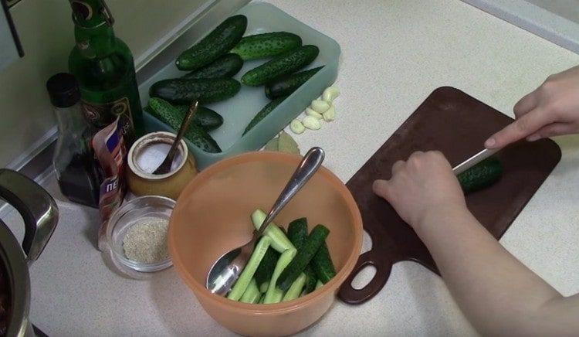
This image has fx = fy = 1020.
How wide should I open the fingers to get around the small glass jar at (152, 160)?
0.08 m
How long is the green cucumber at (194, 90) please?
0.12 m
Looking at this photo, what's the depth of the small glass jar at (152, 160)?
1.23 m
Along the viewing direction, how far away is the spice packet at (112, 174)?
1.20 m
